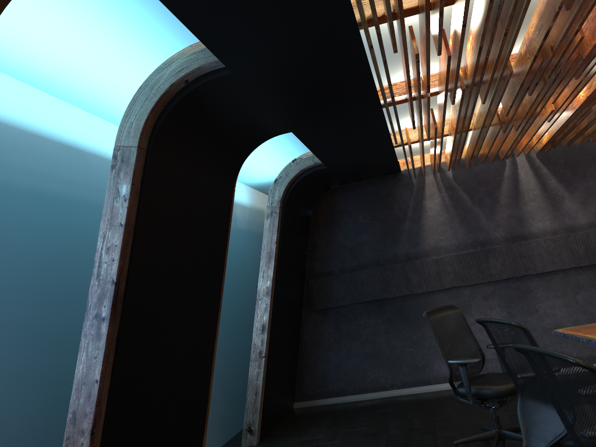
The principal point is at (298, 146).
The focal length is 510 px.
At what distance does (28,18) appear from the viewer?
3.32m

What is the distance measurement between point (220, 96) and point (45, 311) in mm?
2078

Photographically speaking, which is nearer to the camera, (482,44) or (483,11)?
(483,11)

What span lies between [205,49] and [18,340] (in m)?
2.38

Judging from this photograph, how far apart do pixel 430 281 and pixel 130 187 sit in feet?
17.4

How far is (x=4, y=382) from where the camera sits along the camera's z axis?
3335mm

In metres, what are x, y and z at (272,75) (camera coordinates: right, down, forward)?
(-0.18, -0.49, 3.52)

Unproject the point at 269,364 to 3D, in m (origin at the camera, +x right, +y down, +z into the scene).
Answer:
(-0.34, 2.63, 6.16)

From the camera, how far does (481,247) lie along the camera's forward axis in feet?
23.8

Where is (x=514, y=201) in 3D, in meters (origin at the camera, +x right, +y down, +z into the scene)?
(3.09, 0.78, 7.30)

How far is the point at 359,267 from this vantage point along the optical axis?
7.62 m

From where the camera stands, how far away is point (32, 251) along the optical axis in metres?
3.83

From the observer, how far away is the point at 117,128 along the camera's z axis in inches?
211

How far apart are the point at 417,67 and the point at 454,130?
6.59 feet

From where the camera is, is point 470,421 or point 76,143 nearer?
point 76,143

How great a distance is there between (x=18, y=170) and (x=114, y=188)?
44.2 inches

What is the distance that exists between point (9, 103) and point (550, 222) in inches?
264

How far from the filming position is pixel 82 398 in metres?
3.00

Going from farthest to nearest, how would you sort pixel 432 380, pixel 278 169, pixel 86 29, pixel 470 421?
pixel 278 169 → pixel 432 380 → pixel 470 421 → pixel 86 29

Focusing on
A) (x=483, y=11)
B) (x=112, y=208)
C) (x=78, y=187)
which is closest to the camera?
(x=483, y=11)

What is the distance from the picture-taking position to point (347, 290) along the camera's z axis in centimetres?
756

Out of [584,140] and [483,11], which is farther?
[584,140]

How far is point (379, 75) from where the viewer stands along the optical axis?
353 cm
